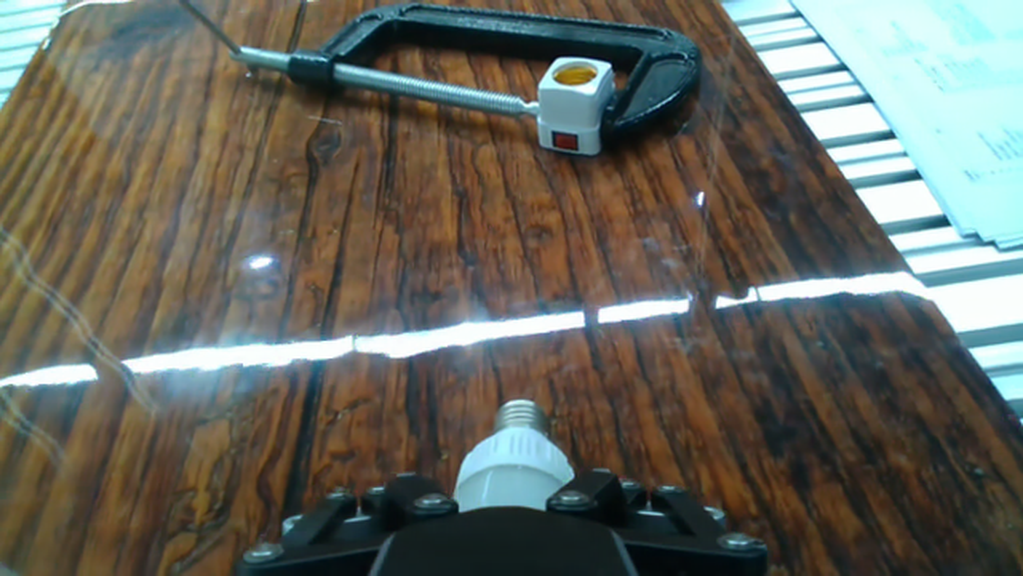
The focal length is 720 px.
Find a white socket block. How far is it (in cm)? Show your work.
Location: (573, 103)
Opposite edges: (568, 152), (579, 59)
Apparent size = √((579 - 568)² + (152 - 59)²) = 94 px
Real size ≈ 6.1 cm
Distance from the camera = focal length · real size / apparent size = 720 · 6.1 / 94 = 46.7 cm
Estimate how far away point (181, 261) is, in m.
0.45
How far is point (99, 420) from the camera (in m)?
0.38
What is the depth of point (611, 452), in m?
0.33
